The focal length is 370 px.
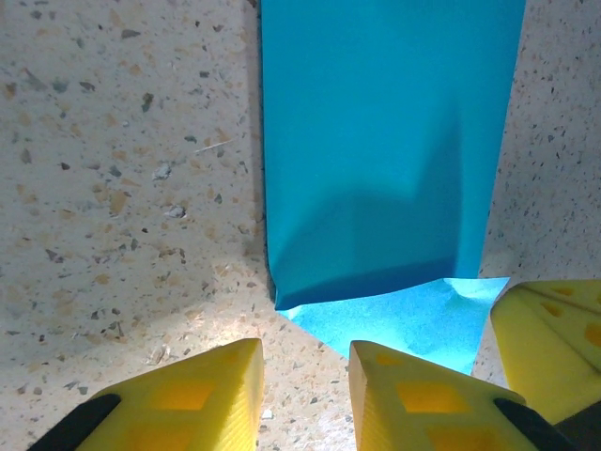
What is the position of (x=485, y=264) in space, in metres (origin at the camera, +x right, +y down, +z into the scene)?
(0.084, 0.018, 0.166)

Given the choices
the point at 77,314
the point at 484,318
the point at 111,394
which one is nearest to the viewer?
the point at 111,394

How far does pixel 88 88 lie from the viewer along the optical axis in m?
0.079

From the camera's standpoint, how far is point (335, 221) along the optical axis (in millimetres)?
119

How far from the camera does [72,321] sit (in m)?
0.090

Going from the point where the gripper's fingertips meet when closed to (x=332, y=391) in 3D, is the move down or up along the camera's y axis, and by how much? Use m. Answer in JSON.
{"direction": "down", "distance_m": 0.030}

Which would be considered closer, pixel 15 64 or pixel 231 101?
pixel 15 64

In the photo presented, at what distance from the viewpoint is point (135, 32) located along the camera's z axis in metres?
0.080

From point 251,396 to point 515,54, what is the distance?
15.0 cm

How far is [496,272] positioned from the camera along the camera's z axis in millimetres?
172

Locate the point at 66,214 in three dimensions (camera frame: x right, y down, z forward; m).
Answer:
(-0.054, -0.002, 0.083)

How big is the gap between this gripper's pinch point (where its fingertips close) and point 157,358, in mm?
43

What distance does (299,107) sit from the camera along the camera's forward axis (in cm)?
10.3

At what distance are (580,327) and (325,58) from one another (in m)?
0.105

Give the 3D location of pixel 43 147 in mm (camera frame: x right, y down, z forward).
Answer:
(-55, -17, 78)

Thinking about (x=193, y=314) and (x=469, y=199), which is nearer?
(x=193, y=314)

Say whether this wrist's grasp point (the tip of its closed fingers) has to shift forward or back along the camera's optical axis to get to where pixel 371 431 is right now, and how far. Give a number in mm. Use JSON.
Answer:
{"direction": "back", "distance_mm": 25}

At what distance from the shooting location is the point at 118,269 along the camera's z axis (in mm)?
92

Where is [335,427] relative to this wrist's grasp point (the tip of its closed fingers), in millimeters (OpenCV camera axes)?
(13, 48, 54)

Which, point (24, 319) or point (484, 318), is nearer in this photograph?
point (24, 319)

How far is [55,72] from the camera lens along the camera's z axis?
0.247 feet

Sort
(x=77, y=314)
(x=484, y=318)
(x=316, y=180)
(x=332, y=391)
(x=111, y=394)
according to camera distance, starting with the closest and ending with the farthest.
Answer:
(x=111, y=394) < (x=77, y=314) < (x=316, y=180) < (x=332, y=391) < (x=484, y=318)

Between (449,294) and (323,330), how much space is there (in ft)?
0.200

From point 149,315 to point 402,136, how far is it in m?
0.096

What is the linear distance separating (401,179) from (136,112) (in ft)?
0.282

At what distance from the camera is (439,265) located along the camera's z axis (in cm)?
14.9

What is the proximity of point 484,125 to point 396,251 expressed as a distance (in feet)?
0.198
